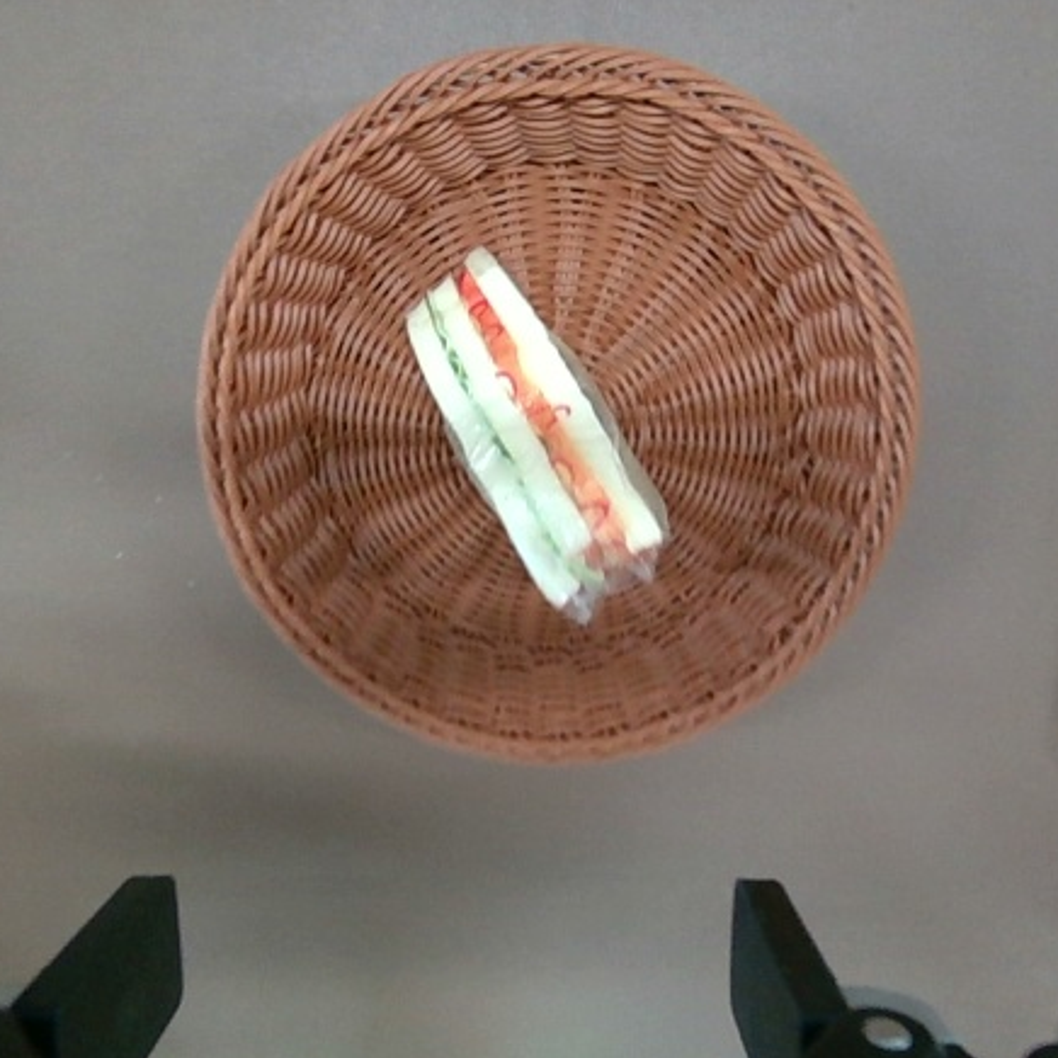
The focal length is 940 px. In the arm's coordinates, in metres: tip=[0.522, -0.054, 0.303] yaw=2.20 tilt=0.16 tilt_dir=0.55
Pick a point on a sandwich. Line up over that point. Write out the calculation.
Sandwich: pixel (532, 430)
Going straight down, the gripper lands at: (511, 498)
Error right in the image ~ 0.012 m
Error up in the image ~ 0.047 m
Image right, in the arm's axes = (cos(yaw), sin(yaw)) = (cos(2.20), sin(2.20)) = (-0.589, 0.808)
Image up, in the arm's axes = (-sin(yaw), cos(yaw)) = (-0.808, -0.589)
Move = error right * image right + error up * image up = 0.012 * (-0.589, 0.808) + 0.047 * (-0.808, -0.589) = (-0.045, -0.018) m
New position = tip + move = (0.522, -0.054) + (-0.045, -0.018) = (0.477, -0.072) m
Distance to move = sqrt((-0.045)**2 + (-0.018)**2) = 0.048 m
Lined up before moving (within 0.02 m)? 0.048 >= 0.02, so no
